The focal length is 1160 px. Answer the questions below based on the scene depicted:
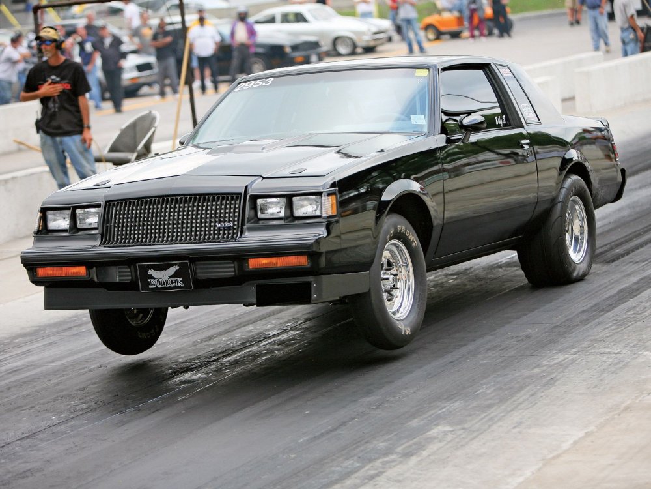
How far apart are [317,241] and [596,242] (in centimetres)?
456

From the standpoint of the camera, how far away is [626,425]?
4.95 metres

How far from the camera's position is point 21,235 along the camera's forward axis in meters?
12.8

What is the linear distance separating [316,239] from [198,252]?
24.0 inches

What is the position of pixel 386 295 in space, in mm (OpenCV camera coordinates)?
(336, 279, 6426)

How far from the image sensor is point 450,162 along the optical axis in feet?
22.9

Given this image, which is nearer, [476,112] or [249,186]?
[249,186]

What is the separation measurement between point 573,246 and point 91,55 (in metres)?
21.0

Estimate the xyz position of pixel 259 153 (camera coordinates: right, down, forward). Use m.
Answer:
(-0.37, -0.51, 6.57)

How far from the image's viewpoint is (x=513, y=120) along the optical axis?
7887 millimetres

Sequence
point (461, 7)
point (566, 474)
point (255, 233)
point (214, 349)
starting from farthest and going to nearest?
point (461, 7)
point (214, 349)
point (255, 233)
point (566, 474)

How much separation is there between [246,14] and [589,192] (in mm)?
23296

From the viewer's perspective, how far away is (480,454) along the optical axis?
4742mm

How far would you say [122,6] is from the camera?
1636 inches

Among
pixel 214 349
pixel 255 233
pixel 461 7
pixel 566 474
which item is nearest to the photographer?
pixel 566 474

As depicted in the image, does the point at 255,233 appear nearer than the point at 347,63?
Yes

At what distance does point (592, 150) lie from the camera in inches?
336

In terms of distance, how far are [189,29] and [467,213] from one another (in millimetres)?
20668

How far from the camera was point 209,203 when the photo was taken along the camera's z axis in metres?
6.02

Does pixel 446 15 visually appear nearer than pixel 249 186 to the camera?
No

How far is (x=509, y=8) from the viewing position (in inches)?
1794

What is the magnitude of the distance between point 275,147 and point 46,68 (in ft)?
19.6

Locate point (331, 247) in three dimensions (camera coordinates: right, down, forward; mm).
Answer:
(28, 15, 5848)
